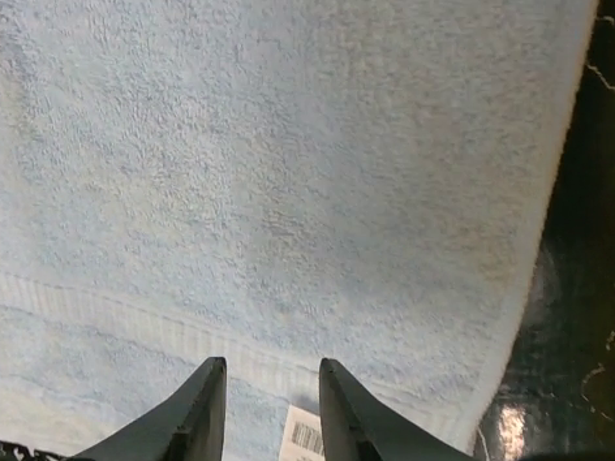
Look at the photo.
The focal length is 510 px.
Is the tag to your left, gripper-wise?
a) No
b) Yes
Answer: a
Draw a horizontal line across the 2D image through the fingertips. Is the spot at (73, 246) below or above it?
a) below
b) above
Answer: b
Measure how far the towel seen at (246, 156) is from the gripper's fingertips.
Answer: 3 in
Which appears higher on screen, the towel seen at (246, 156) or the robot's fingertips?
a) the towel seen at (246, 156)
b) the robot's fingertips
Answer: a
